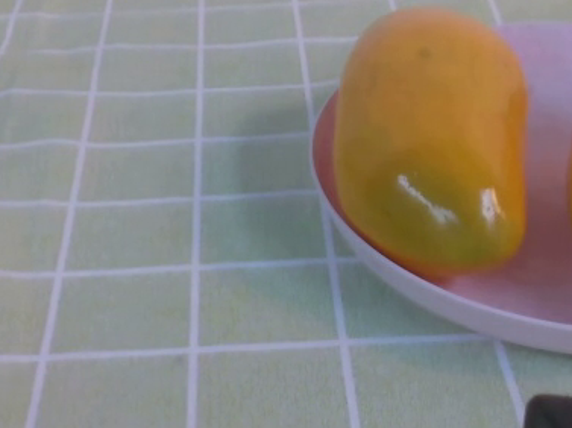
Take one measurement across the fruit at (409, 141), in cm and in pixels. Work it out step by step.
Actual size ≈ 6.0 cm
Endpoints: (334, 141), (524, 143)
Size in pixels = sqrt((524 - 334)^2 + (143 - 141)^2) = 190 px
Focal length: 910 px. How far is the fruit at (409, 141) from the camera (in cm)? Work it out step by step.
Depth = focal length * actual size / size in pixels = 910 * 6.0 / 190 = 28.7 cm
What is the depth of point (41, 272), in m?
0.323
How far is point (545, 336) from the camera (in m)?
0.267
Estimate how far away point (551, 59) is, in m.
0.391
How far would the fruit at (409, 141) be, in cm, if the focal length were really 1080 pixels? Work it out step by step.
Depth = focal length * actual size / size in pixels = 1080 * 6.0 / 190 = 34.1 cm
